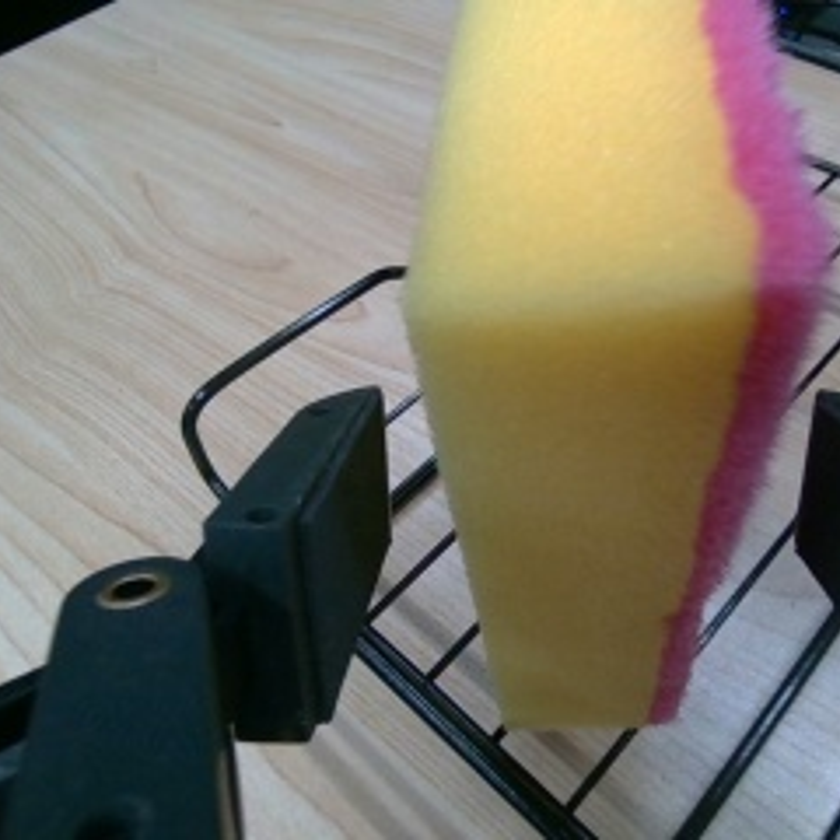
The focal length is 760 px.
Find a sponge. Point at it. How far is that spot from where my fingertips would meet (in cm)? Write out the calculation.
Where the fingertips would meet: at (594, 464), depth ≈ 11.2 cm
Sponge: at (614, 274), depth ≈ 5.2 cm
Ahead = object depth - fingertip depth = 5.2 - 11.2 = -6.0 cm
Right of the fingertips ≈ -0.3 cm
Down from the fingertips ≈ -1.6 cm
Straight-line distance = √(ahead² + right² + down²) = √((-6.0)² + (-0.3)² + (-1.6)²) = 6.2 cm
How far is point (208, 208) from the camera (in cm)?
29.8
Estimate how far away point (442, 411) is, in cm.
6.3
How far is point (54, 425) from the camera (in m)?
0.236
